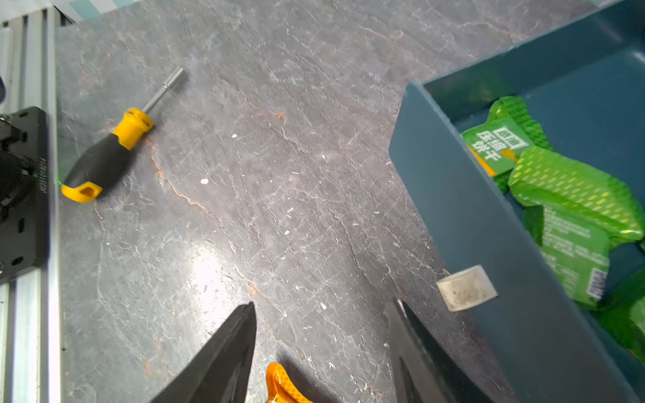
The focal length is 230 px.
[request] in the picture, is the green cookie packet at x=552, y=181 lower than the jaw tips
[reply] no
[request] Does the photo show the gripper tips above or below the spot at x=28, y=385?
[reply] above
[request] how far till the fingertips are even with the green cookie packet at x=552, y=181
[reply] 6.1 cm
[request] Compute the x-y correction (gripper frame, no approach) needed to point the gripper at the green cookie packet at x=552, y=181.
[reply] right 13.7 cm, up 3.5 cm
